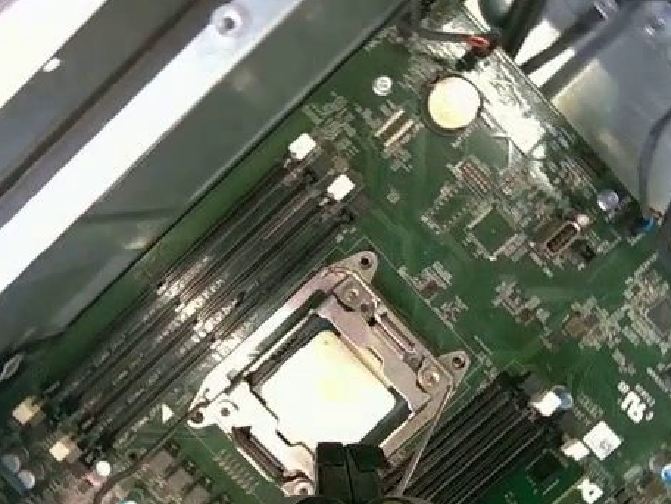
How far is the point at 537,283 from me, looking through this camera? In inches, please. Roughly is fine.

Close to 10 inches.

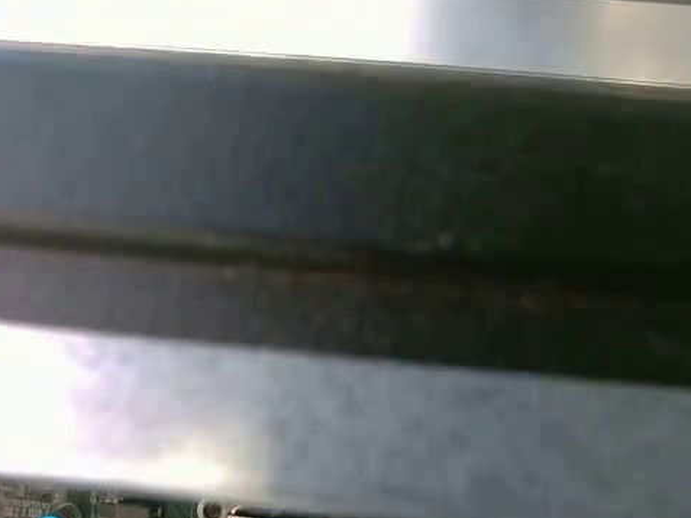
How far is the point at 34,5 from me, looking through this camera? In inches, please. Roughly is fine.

Close to 9 inches.

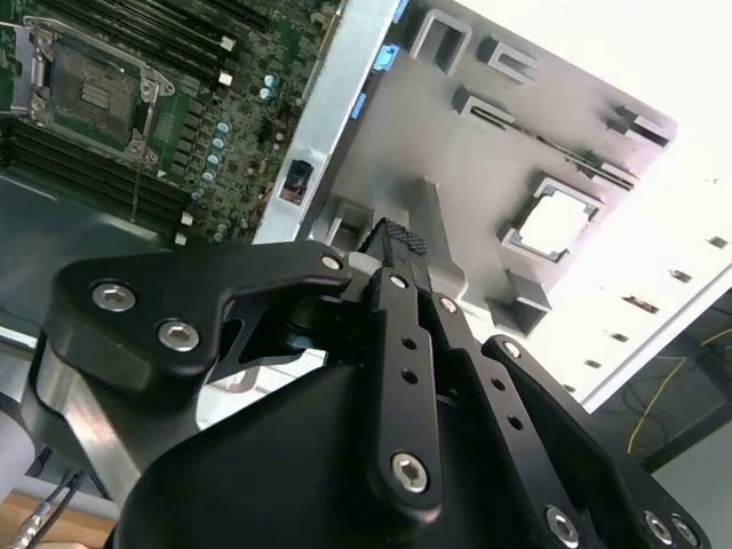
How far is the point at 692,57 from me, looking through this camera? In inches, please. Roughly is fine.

Close to 12 inches.

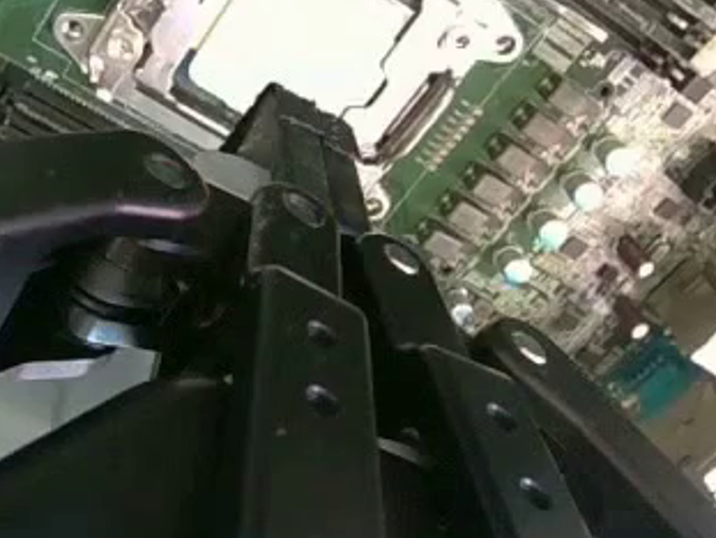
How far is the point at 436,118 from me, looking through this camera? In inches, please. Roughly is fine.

Close to 9 inches.

